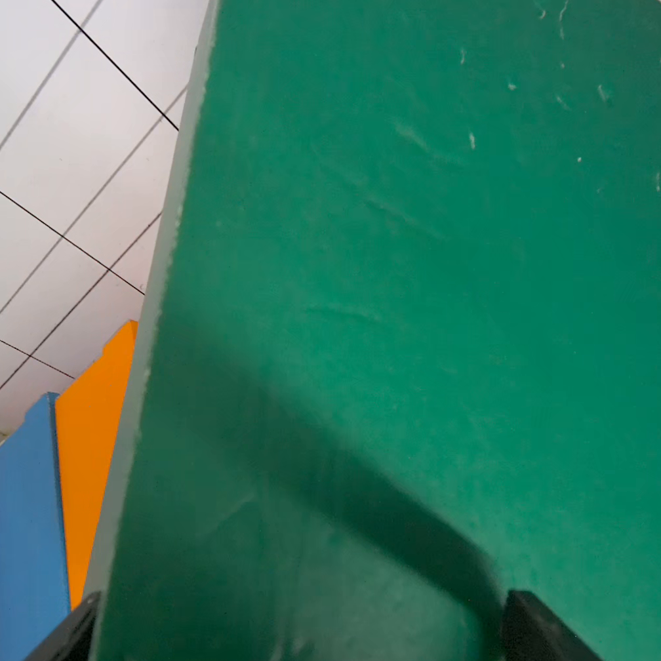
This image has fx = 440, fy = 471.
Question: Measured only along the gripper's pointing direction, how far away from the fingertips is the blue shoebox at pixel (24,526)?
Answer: 0.224m.

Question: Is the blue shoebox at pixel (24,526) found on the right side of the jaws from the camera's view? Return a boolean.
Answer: False

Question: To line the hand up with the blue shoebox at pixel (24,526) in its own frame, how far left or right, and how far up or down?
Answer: Left: 0.240m and down: 0.211m.

